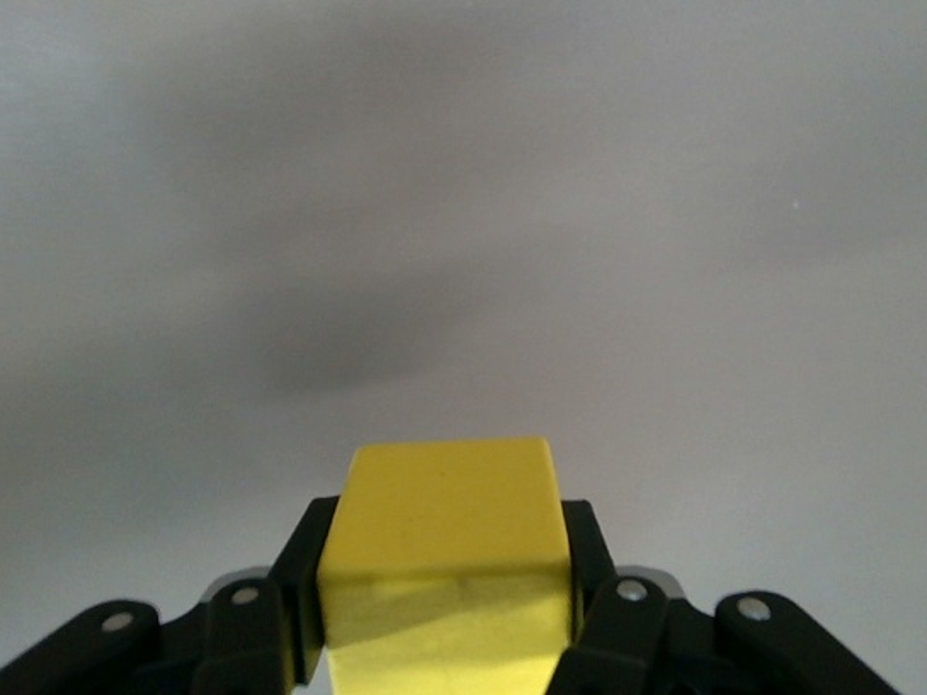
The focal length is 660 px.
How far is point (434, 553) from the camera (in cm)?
12.7
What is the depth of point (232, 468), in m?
0.387
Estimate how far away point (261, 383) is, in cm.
36.0
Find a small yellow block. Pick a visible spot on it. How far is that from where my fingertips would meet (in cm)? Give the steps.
Where the fingertips would meet: pixel (452, 529), depth ≈ 16.4 cm
Small yellow block: pixel (446, 522), depth ≈ 13.5 cm
Ahead = object depth - fingertip depth = 13.5 - 16.4 = -2.9 cm
Right of the fingertips ≈ 0.1 cm
Down from the fingertips ≈ -1.2 cm
Straight-line distance = √(ahead² + right² + down²) = √((-2.9)² + 0.1² + (-1.2)²) = 3.1 cm
